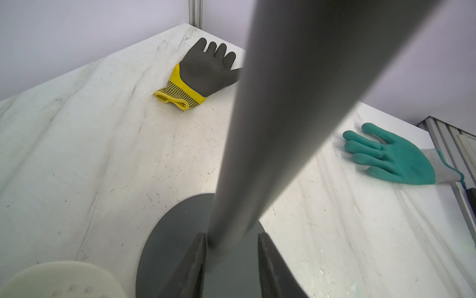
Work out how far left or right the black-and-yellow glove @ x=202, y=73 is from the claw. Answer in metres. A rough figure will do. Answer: 0.06 m to the left or so.
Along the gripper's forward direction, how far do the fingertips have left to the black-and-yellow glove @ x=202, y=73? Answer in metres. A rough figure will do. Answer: Roughly 0.29 m ahead of the tips.
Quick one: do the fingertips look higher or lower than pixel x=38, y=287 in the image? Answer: In the image, the fingertips appear higher than pixel x=38, y=287.
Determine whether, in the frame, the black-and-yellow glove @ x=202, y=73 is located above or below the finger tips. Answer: The black-and-yellow glove @ x=202, y=73 appears above the finger tips in the frame.
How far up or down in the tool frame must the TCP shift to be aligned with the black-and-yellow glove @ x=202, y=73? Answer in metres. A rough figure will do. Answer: Move the gripper 0.06 m up.
